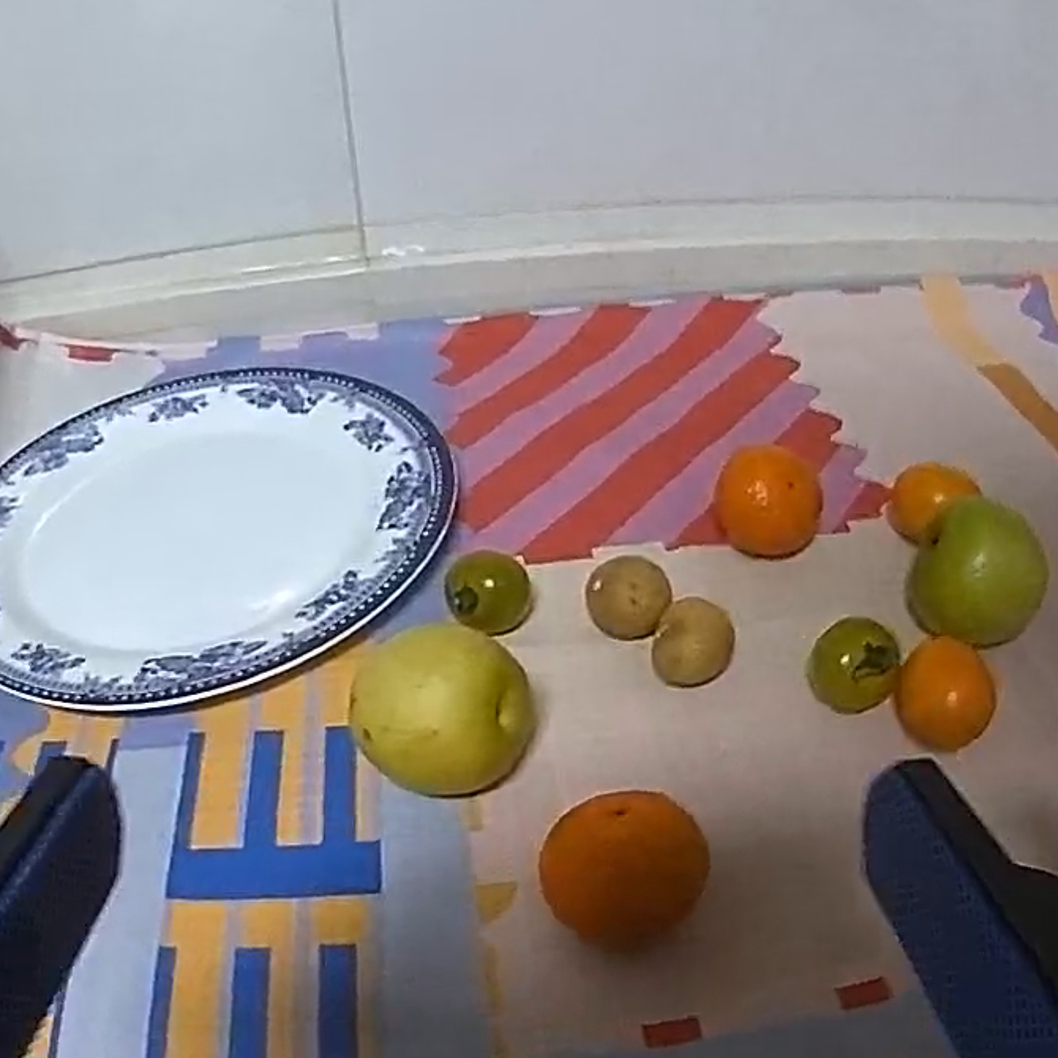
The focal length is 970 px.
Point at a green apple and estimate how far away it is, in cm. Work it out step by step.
Pixel: (444, 711)
Edges: (356, 744), (526, 678)
Apparent span = sqrt((526 - 356)^2 + (744 - 678)^2) = 182 px
Real span: about 5.0 cm
Distance from the camera = focal length * real span / apparent span = 970 * 5.0 / 182 = 26.6 cm
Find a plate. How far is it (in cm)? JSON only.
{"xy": [190, 532], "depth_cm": 38.6}
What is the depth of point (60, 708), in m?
0.297
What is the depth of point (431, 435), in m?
0.410
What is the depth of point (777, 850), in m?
0.251
